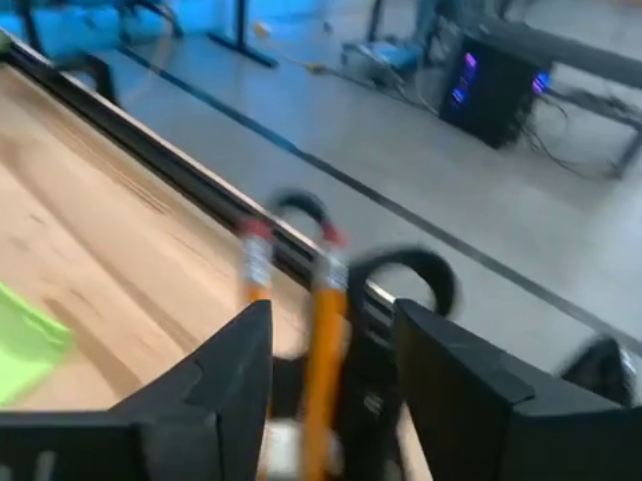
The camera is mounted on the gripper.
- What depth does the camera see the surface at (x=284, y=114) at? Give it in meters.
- About 2.40 m.
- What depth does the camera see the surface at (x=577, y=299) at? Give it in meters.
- About 1.61 m.
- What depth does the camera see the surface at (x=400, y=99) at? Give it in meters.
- About 2.80 m.
